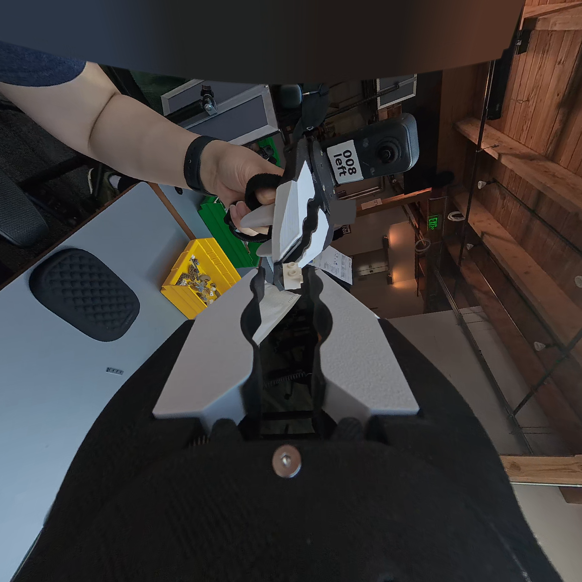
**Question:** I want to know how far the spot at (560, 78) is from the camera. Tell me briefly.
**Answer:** The depth of the spot at (560, 78) is 2.45 metres.

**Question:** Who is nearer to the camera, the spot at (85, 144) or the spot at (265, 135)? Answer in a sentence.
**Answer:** Of the two, the spot at (85, 144) and the spot at (265, 135), the one nearest the camera is the spot at (85, 144).

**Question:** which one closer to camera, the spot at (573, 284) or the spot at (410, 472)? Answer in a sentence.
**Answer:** Between the spot at (573, 284) and the spot at (410, 472), the one that comes first in depth is the spot at (410, 472).

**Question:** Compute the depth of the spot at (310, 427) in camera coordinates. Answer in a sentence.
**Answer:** Measured from the camera, the spot at (310, 427) is 3.71 metres away.

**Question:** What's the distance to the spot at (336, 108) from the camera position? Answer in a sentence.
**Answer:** Along the camera's viewing axis, the spot at (336, 108) is 4.84 metres out.

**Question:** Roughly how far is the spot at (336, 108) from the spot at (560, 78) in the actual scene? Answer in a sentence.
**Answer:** Measured point to point, the spot at (336, 108) and the spot at (560, 78) are 3.34 metres apart.

